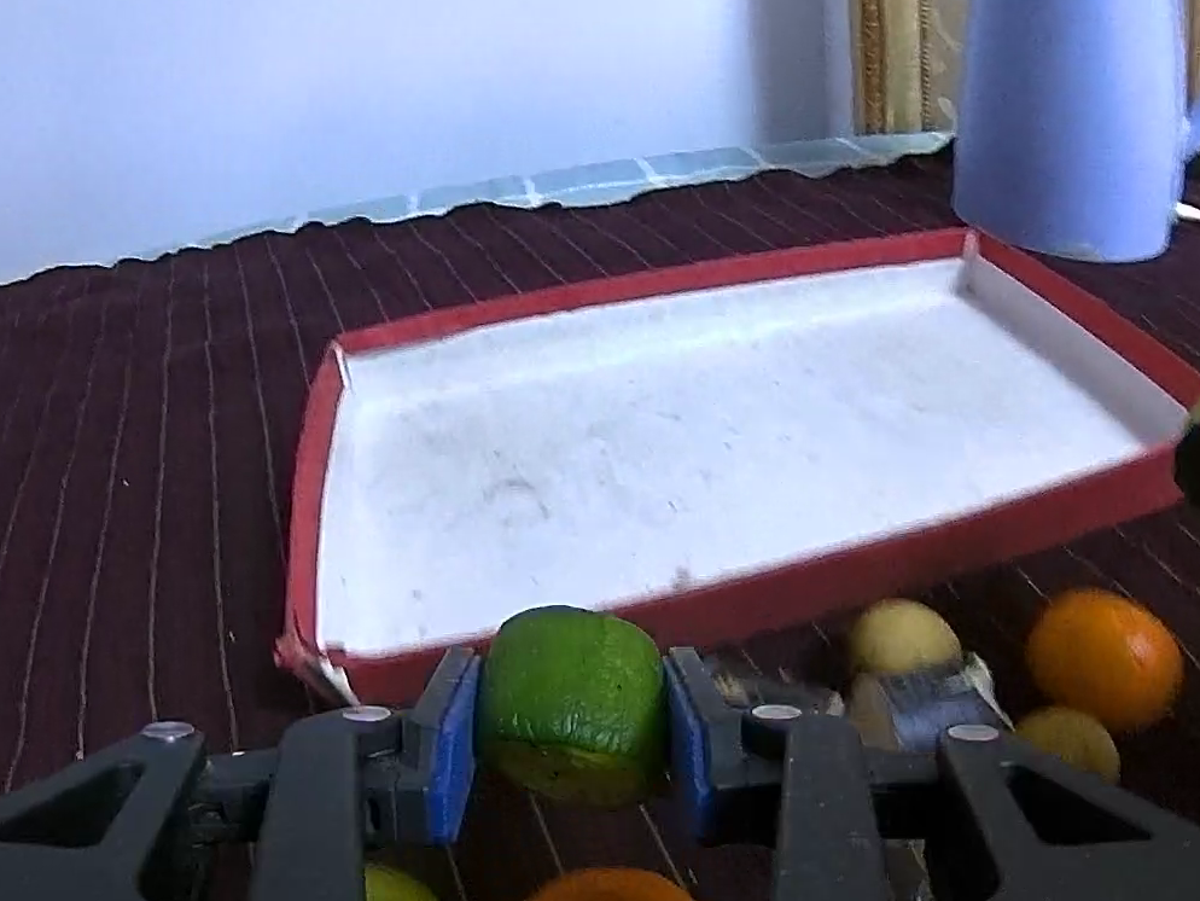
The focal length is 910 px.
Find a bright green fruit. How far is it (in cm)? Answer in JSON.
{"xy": [574, 705], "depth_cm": 13.1}
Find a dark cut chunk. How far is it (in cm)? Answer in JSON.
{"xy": [930, 699], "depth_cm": 19.2}
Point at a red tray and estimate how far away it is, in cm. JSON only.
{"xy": [821, 600], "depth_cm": 24.9}
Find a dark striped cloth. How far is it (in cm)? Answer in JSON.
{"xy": [36, 522], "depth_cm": 34.6}
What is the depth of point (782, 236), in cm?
52.2
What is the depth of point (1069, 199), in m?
0.463
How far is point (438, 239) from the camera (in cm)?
57.8
